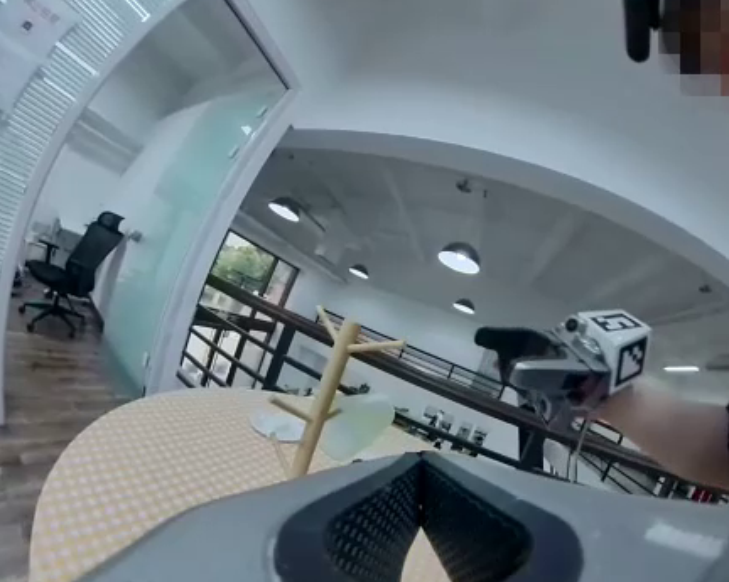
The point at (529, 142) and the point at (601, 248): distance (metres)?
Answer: 3.2
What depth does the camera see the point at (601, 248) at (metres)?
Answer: 2.9
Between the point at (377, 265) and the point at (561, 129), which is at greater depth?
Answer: point at (377, 265)
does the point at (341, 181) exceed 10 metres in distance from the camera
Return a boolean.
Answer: false
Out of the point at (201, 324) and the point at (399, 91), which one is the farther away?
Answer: point at (201, 324)
